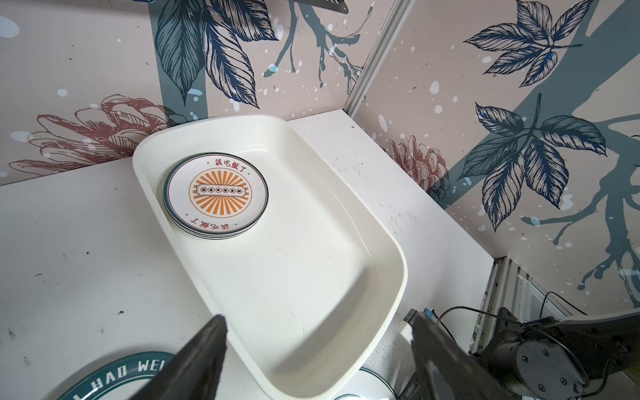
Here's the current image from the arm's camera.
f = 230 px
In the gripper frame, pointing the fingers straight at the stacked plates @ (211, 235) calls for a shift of 17.6 cm left and 13.8 cm down.
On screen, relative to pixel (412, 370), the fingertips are higher.
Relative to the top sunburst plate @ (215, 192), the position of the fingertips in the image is lower.
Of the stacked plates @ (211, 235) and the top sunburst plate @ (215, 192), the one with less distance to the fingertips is the stacked plates.
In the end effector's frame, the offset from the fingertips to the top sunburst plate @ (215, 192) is 19.4 cm left, 10.3 cm down and 33.3 cm forward.
